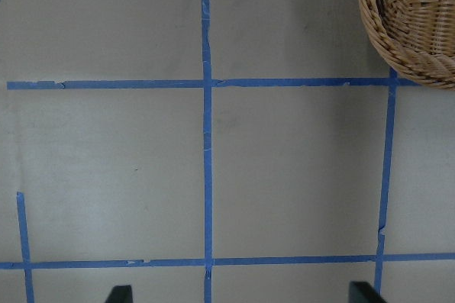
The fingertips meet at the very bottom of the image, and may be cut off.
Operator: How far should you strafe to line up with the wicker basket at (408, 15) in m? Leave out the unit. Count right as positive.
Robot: 0.223
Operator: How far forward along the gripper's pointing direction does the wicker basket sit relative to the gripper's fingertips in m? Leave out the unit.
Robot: 0.291
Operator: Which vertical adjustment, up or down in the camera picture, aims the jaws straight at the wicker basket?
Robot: up
